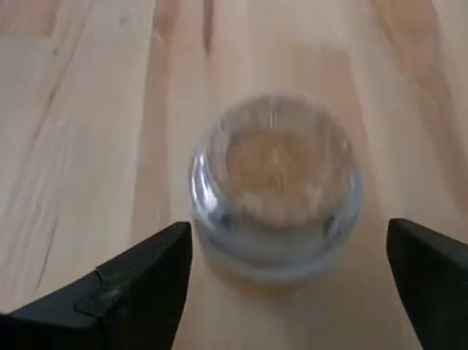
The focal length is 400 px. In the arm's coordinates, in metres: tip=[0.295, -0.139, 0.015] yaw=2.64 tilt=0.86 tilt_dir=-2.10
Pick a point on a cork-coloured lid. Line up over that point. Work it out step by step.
Cork-coloured lid: at (275, 185)
Where the gripper would land: (285, 238)
Offset right in the picture ≈ -0.005 m
Offset up in the picture ≈ -0.001 m
Picture right, in the arm's axes = (cos(yaw), sin(yaw)) = (cos(2.64), sin(2.64)) = (-0.877, 0.481)
Picture up, in the arm's axes = (-sin(yaw), cos(yaw)) = (-0.481, -0.877)
Move = offset right · picture right + offset up · picture up = -0.005 · (-0.877, 0.481) + (-0.001) · (-0.481, -0.877) = (0.005, -0.002) m
Goal = tip + move = (0.295, -0.139) + (0.005, -0.002) = (0.300, -0.141) m
Distance to move = √(0.005² + (-0.002)²) = 0.005 m
Lined up to begin with (within 0.02 m)? 0.005 < 0.02, so yes
